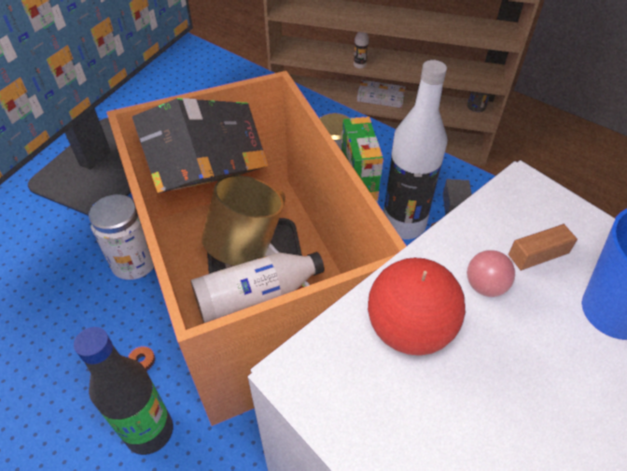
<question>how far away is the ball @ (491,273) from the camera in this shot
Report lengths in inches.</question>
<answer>The ball @ (491,273) has a depth from the camera of 18.1 in.</answer>
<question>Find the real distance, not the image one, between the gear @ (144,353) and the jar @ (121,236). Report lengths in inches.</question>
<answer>Measured point to point, the gear @ (144,353) and the jar @ (121,236) are 6.4 in apart.</answer>
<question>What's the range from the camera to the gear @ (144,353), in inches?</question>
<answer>The range from the camera to the gear @ (144,353) is 29.4 in.</answer>
